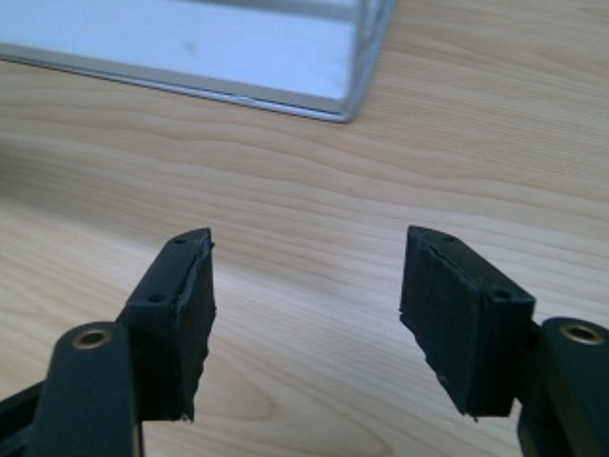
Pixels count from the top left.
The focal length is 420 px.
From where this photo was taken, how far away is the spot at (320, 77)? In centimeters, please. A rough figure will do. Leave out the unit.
22

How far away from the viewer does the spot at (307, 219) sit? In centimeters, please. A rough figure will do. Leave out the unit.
19

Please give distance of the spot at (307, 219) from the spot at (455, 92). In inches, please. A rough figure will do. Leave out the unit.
5

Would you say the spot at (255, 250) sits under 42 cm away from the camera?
Yes.

